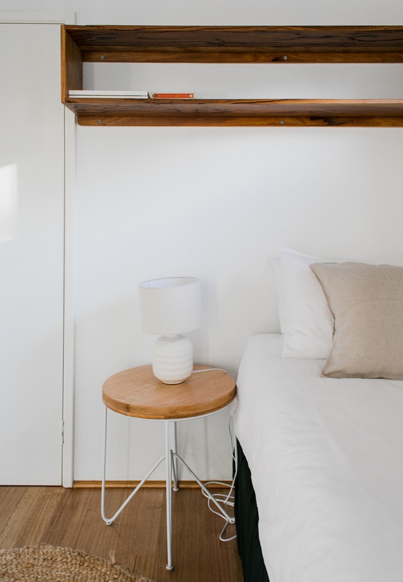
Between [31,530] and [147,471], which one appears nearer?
[31,530]

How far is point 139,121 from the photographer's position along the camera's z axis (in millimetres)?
2115

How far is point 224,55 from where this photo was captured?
210 cm

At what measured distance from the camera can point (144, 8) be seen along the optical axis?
2094 mm

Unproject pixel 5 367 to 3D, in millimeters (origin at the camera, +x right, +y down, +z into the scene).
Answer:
(-946, 371, 2209)

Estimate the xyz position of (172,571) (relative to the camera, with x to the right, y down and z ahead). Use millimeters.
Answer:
(-103, 1013, 1652)

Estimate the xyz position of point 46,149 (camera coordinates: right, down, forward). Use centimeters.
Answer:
(-72, -66, 214)

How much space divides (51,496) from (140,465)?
429 mm

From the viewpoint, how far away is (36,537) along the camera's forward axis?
183 centimetres

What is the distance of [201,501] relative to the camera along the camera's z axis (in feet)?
6.89

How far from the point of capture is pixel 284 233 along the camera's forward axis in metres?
2.17

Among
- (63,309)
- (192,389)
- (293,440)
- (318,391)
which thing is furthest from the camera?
(63,309)

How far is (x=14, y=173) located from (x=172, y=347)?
1.13m

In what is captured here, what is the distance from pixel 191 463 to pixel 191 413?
2.25 feet

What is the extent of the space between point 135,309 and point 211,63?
120 centimetres

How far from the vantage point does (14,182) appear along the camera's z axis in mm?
2156

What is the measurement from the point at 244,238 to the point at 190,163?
17.1 inches

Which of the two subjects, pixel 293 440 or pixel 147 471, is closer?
pixel 293 440

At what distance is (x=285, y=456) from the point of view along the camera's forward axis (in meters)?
1.08

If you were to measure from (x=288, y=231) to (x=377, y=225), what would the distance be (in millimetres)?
423

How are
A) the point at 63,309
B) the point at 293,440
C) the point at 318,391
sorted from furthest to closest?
the point at 63,309, the point at 318,391, the point at 293,440

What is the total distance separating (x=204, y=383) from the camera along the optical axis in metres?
1.93
